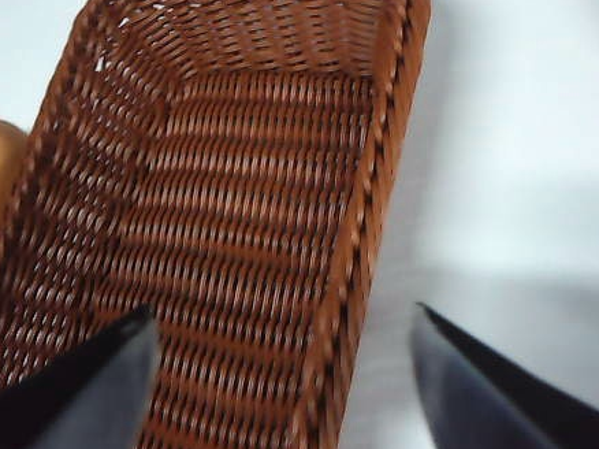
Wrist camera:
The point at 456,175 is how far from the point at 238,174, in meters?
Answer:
Approx. 0.110 meters.
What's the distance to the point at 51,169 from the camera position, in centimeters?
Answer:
Approx. 30.9 centimeters.
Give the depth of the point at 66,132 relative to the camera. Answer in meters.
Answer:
Approx. 0.314 meters.
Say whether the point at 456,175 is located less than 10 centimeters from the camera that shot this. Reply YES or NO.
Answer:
NO.
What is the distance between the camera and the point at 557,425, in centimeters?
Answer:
Approx. 7.0 centimeters.
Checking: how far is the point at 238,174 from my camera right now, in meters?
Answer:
Approx. 0.323 meters.
